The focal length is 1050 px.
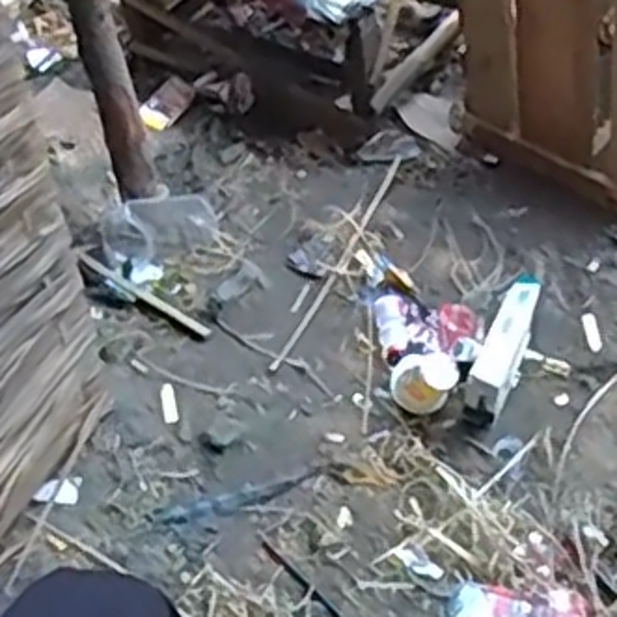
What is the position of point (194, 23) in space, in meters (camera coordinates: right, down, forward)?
(-0.195, -0.487, 1.759)

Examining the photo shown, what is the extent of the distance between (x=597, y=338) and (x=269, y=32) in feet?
2.64

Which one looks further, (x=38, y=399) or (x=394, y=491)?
(x=394, y=491)

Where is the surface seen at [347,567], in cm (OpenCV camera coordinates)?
(4.2, 28.2, 115.9)

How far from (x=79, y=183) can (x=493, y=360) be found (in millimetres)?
675

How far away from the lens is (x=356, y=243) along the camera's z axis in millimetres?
1432

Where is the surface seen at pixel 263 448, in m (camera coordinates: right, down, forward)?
(-0.054, 0.165, 1.244)

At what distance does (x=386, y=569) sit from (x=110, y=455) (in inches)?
13.04

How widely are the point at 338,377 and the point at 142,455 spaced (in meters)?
0.27

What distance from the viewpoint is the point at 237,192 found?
4.887 feet

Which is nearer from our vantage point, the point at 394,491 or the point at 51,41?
the point at 394,491

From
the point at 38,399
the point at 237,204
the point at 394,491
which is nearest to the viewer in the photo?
the point at 38,399

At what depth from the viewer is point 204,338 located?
133.9 centimetres

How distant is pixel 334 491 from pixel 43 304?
0.40m

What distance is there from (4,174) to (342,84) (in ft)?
2.52

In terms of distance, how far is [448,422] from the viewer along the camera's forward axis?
1272 mm

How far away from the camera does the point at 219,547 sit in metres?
1.15

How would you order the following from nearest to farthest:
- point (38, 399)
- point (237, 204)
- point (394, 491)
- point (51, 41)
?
point (38, 399) → point (394, 491) → point (237, 204) → point (51, 41)

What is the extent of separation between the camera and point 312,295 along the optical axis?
1388mm

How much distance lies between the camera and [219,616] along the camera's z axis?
110.6cm

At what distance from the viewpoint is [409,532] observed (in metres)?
1.18

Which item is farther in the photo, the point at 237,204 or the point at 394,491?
the point at 237,204

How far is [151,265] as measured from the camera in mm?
1386
